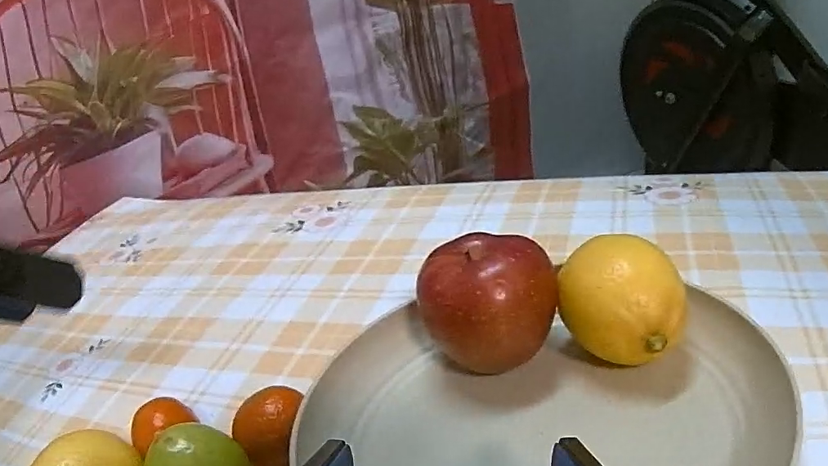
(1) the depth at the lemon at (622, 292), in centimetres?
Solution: 23.8 cm
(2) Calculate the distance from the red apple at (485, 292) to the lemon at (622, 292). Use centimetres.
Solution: 5.5 cm
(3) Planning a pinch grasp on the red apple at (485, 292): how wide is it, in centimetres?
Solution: 5.9 cm
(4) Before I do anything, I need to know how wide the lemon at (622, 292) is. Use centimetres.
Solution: 5.3 cm
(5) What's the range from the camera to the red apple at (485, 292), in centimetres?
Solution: 24.3 cm
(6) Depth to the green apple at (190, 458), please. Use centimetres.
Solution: 20.7 cm
